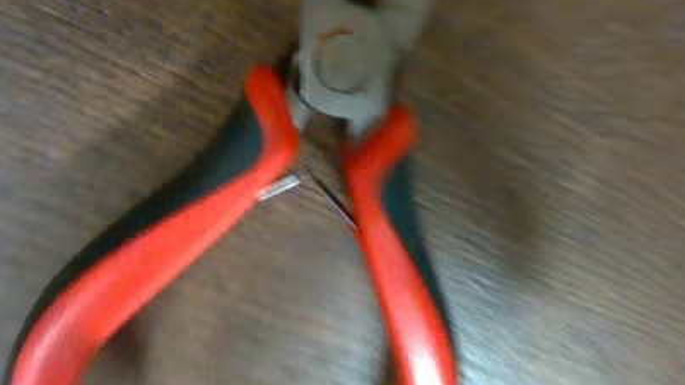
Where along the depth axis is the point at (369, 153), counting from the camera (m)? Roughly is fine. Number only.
0.08
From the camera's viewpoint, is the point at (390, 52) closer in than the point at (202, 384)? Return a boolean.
true
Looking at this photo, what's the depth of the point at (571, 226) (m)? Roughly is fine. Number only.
0.10
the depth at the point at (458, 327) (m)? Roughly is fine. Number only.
0.10
